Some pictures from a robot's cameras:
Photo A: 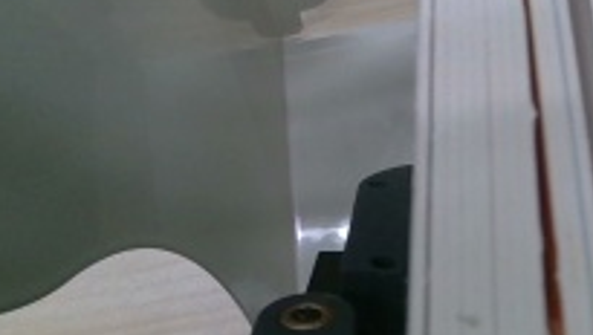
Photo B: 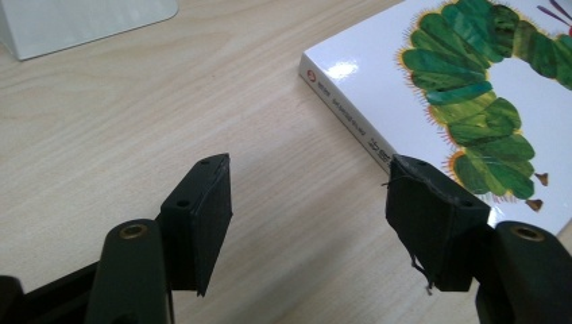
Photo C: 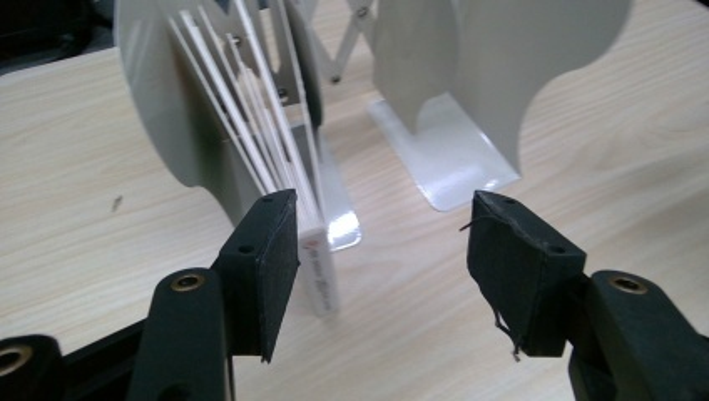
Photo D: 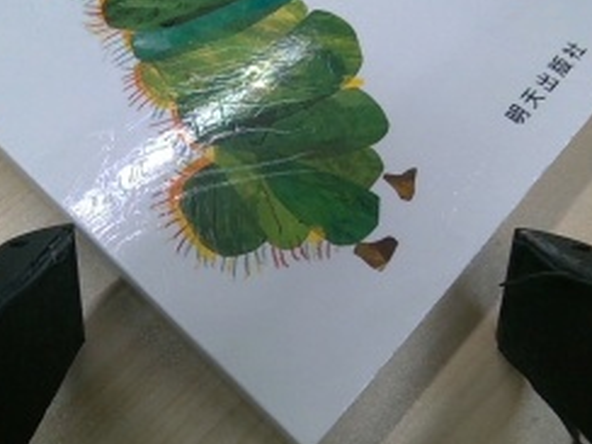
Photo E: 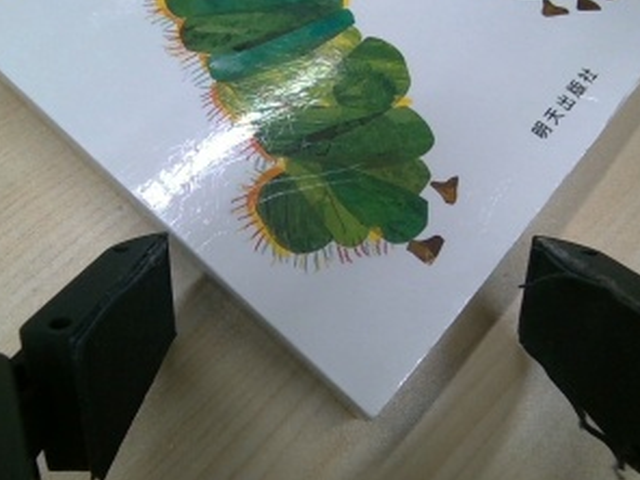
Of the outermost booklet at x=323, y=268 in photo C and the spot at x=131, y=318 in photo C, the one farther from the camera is the spot at x=131, y=318 in photo C.
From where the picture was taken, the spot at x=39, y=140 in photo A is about 0.080m away.
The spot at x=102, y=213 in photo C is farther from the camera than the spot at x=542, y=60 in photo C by 0.046m.
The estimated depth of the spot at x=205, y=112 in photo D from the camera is 0.099m.
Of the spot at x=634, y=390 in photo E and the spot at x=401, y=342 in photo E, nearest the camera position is the spot at x=634, y=390 in photo E.
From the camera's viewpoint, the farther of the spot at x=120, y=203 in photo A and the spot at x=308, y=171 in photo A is the spot at x=308, y=171 in photo A.
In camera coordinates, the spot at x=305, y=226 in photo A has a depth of 0.192m.
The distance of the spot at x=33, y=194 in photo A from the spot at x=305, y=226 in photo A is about 0.120m.
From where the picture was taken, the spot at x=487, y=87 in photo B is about 0.145m away.
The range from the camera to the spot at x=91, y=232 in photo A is 0.087m.
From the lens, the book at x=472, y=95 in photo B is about 0.142m away.
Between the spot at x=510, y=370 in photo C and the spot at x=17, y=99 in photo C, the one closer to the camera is the spot at x=510, y=370 in photo C.
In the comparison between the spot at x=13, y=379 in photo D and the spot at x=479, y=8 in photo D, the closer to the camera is the spot at x=13, y=379 in photo D.
